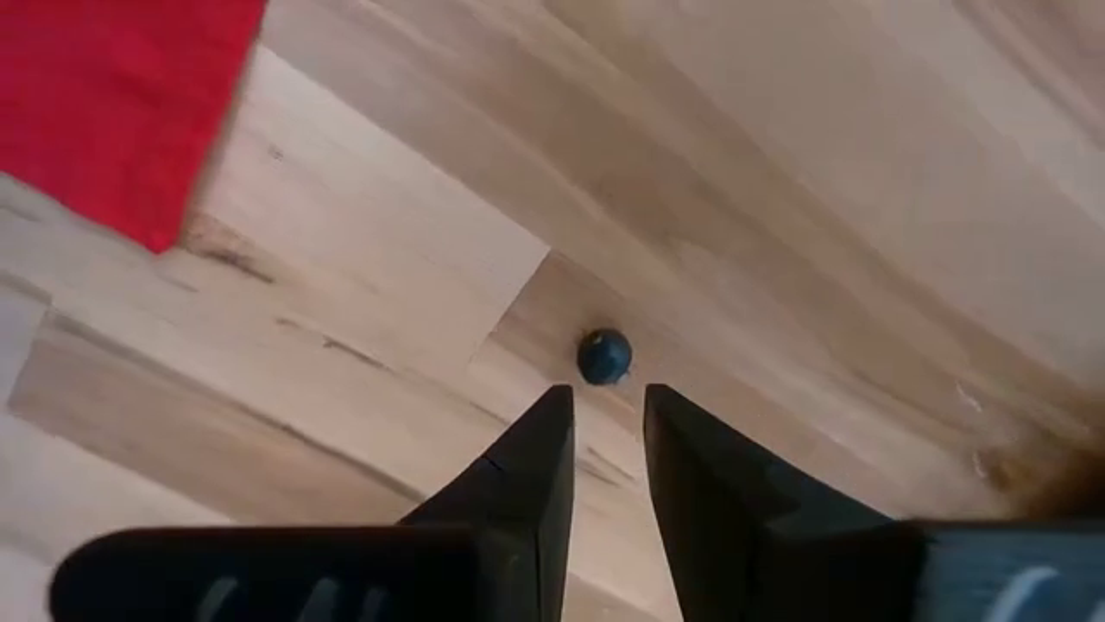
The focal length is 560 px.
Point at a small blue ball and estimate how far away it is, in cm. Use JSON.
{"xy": [603, 356], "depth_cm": 14.7}
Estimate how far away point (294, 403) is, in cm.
16.4
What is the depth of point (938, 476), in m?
0.178
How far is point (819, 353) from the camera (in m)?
0.161
